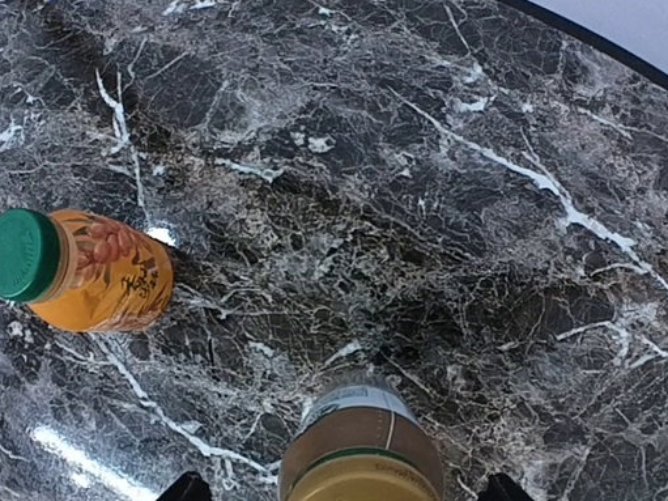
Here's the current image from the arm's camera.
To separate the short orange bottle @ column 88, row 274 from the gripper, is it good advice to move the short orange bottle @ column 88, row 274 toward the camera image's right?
no
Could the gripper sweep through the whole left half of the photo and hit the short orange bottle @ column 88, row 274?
yes
